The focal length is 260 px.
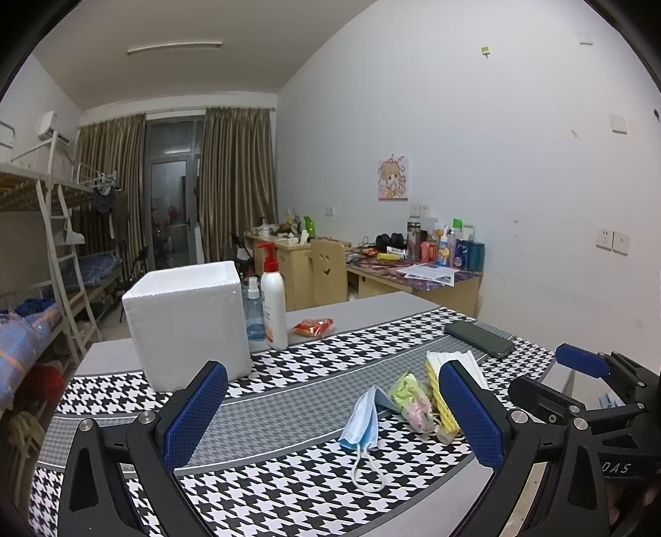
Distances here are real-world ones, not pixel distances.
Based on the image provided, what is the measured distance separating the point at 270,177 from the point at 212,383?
4019 millimetres

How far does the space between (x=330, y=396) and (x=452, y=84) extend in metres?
1.66

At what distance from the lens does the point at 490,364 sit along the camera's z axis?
378 millimetres

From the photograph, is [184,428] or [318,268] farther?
[318,268]

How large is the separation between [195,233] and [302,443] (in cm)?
384.4

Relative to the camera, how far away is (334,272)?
4.358ft

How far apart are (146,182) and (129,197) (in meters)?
0.37

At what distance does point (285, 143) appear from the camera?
3.35 metres

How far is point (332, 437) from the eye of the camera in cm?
25.1

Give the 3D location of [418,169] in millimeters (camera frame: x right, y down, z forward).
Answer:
(547, -629, 1462)

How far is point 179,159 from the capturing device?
10.263 ft

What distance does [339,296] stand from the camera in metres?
1.32

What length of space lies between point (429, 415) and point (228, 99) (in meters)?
4.42

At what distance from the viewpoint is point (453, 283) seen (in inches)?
36.74

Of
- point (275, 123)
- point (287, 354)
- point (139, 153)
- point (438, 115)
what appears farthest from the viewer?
point (275, 123)

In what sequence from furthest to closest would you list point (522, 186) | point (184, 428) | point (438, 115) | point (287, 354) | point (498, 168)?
point (438, 115) → point (498, 168) → point (522, 186) → point (287, 354) → point (184, 428)

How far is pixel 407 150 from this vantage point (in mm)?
1514

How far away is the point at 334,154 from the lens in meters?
2.28

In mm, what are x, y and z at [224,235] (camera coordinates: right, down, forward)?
(-1550, -504, 3510)

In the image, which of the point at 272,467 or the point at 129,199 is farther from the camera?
the point at 129,199

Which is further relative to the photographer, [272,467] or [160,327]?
[160,327]

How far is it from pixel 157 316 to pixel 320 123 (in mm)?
2711

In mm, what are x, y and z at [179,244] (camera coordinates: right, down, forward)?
(-2268, -400, 3382)
